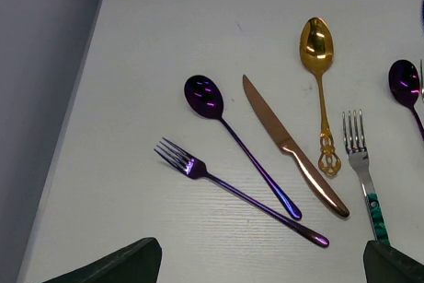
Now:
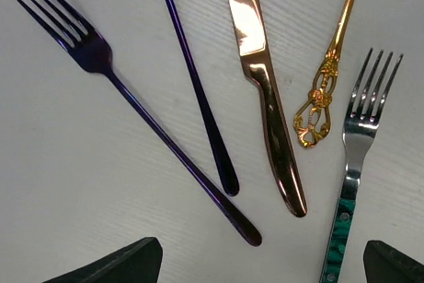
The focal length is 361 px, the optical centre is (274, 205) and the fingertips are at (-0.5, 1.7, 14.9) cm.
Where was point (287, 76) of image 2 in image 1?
[305, 145]
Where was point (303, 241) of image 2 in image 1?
[356, 233]
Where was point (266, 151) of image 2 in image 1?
[309, 188]
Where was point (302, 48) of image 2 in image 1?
[307, 129]
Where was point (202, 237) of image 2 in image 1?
[289, 254]
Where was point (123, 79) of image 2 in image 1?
[215, 175]
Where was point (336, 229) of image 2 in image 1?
[372, 214]
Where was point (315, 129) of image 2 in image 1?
[333, 165]
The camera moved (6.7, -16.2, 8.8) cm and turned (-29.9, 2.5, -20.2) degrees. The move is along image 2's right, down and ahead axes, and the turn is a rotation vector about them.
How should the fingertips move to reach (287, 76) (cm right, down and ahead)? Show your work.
Match in image 1: (305, 145)
Lens distortion: small
Corrected for the turn = (305, 145) rotated by (29.9, -2.5, 20.2) degrees = (358, -67)
Shift in y = -67 - 76 = -143 px
Pixels from centre = -67 - 205 = -272 px
Depth = (focal length · move down - pixels from centre · move ahead) / shift = (361 · (-16.2) - (-272) · 8.8) / (-143) = (-5848.2 - (-2393.6)) / (-143) = -3454.6 / (-143) = 24.2 cm
Right of the camera = (x - centre x) · depth / focal length = (287 - 274) · 24.2 / 361 = 0.9 cm
Down from the camera = (y - centre y) · depth / focal length = (76 - 205) · 24.2 / 361 = -8.6 cm
From the fingertips = (right, down, depth) - fingertips = (0.9, -8.6, 24.2) - (-0.5, 1.7, 14.9) = (1.4, -10.3, 9.3) cm
Would the fingertips close on that exact spot? no
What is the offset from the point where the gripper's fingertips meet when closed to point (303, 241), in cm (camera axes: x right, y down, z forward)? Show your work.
Match in image 1: (356, 233)
Lens distortion: small
Corrected for the turn = (356, 233) rotated by (29.9, -2.5, 20.2) degrees = (365, 66)
Shift in y = 66 - 241 = -175 px
Pixels from centre = 66 - 205 = -139 px
Depth = (focal length · move down - pixels from centre · move ahead) / shift = (361 · (-16.2) - (-139) · 8.8) / (-175) = (-5848.2 - (-1223.2)) / (-175) = -4625 / (-175) = 26.4 cm
Right of the camera = (x - centre x) · depth / focal length = (303 - 274) · 26.4 / 361 = 2.1 cm
Down from the camera = (y - centre y) · depth / focal length = (241 - 205) · 26.4 / 361 = 2.6 cm
From the fingertips = (right, down, depth) - fingertips = (2.1, 2.6, 26.4) - (-0.5, 1.7, 14.9) = (2.6, 0.9, 11.5) cm
Would the fingertips close on that exact spot? no
